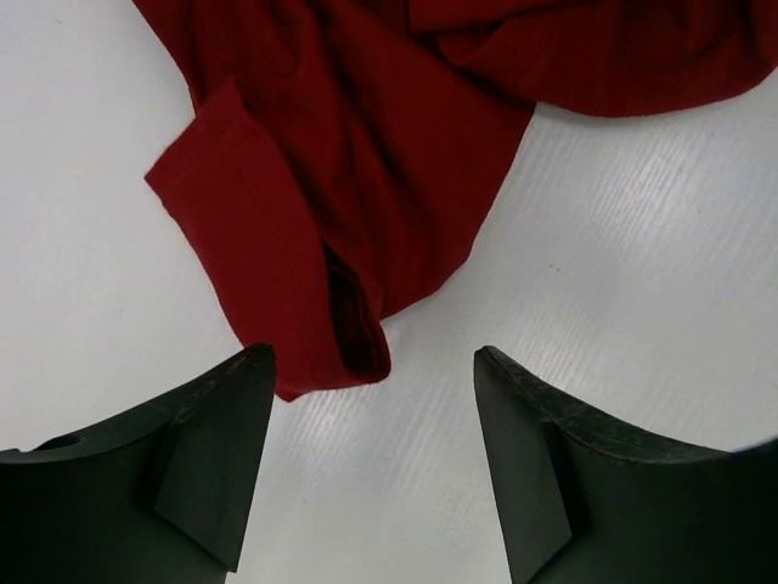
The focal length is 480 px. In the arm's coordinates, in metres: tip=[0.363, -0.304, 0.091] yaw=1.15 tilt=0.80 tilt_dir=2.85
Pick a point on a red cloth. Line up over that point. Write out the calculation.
Red cloth: pixel (331, 179)
Where the gripper would land: (382, 340)
Gap right in the picture: about -0.022 m
Gap up in the picture: about 0.059 m
Picture right, in the arm's axes = (cos(yaw), sin(yaw)) = (cos(1.15), sin(1.15)) = (0.408, 0.913)
Picture up, in the arm's axes = (-sin(yaw), cos(yaw)) = (-0.913, 0.408)
Move = gap right * picture right + gap up * picture up = -0.022 * (0.408, 0.913) + 0.059 * (-0.913, 0.408) = (-0.063, 0.004) m
Goal = tip + move = (0.363, -0.304) + (-0.063, 0.004) = (0.300, -0.300) m
Length of the move = sqrt((-0.063)^2 + 0.004^2) = 0.063 m
Lined up before the move (within 0.02 m)? 0.063 >= 0.02, so no
